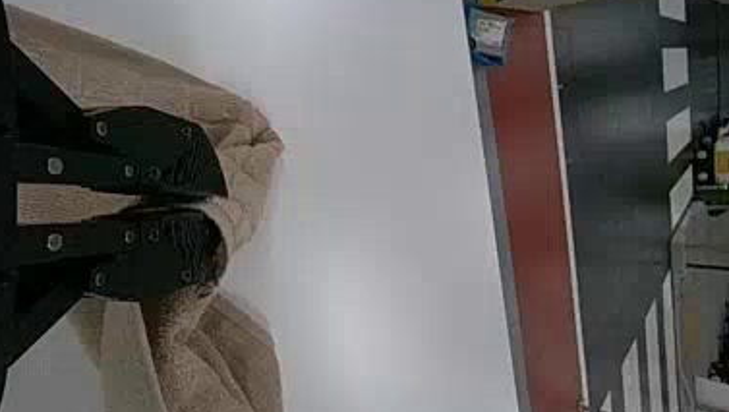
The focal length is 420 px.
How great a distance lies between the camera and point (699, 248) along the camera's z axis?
6.462 meters

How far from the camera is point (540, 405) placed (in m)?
2.644

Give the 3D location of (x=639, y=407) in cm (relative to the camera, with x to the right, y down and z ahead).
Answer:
(285.3, 209.1, 429.8)

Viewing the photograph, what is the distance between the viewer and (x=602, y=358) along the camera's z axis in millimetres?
3461

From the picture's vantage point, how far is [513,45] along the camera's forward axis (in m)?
2.371

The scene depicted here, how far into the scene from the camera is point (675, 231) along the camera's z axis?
5.767 metres

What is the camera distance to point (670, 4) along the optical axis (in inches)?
223.90

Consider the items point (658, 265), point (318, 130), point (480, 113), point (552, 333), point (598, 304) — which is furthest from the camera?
point (658, 265)

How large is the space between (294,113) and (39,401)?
0.235 m

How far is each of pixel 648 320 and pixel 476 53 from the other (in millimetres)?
4249

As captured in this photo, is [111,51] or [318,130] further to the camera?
[318,130]

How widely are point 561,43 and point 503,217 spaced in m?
1.506

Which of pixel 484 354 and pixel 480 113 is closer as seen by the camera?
pixel 484 354

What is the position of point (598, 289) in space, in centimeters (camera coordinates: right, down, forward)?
(192.1, 68.3, 340.6)

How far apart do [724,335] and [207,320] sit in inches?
447.82

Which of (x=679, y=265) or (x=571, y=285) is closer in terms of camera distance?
(x=571, y=285)

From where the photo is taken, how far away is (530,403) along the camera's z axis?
2538 mm

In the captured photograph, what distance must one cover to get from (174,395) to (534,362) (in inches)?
107.48

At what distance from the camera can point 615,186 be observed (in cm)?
378.9

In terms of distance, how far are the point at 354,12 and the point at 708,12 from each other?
35.310 feet

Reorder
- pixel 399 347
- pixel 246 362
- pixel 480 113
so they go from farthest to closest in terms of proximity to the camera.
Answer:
1. pixel 480 113
2. pixel 399 347
3. pixel 246 362

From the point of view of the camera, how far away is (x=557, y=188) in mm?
2827

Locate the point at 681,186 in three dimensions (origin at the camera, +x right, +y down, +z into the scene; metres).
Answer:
(4.761, -0.291, 6.187)
